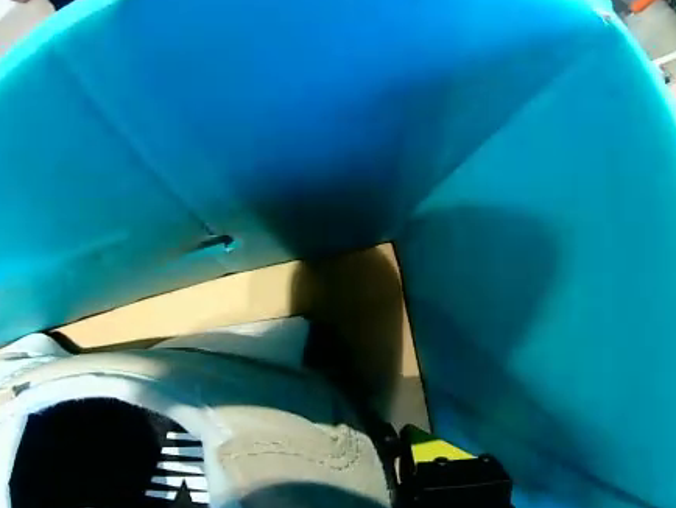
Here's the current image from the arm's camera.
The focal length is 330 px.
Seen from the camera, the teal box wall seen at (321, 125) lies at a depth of 2 inches.
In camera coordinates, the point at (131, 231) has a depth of 3 inches.
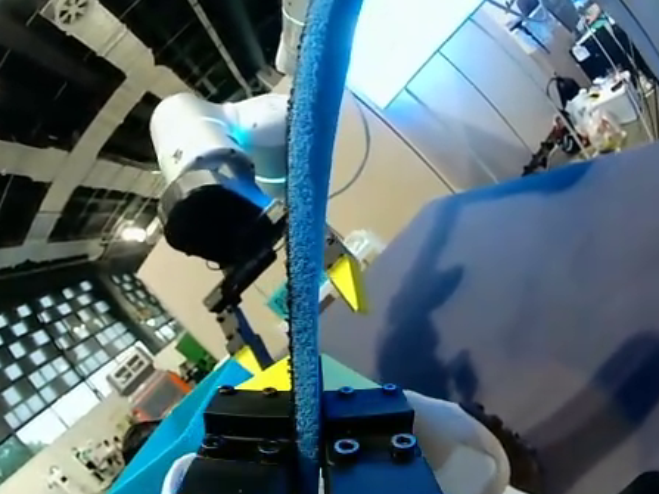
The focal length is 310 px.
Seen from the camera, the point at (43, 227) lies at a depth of 196 inches.
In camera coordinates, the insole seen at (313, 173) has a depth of 2 inches.
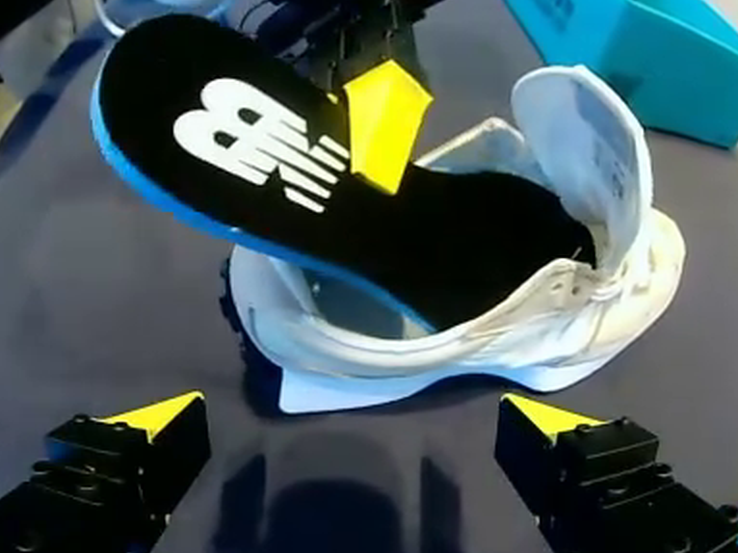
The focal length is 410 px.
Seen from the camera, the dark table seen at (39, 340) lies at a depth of 8 inches.
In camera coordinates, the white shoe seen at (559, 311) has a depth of 6 inches.
